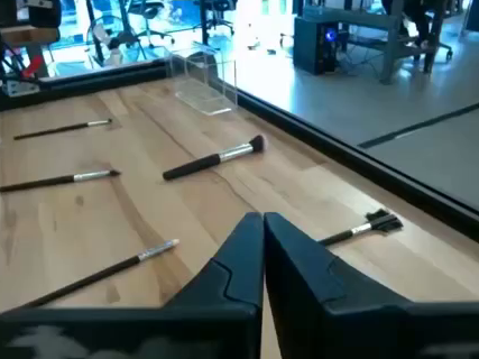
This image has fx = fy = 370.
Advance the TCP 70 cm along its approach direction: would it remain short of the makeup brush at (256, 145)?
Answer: No.
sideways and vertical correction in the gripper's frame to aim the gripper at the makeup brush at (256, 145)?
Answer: Right: 1.7 cm and down: 7.5 cm.
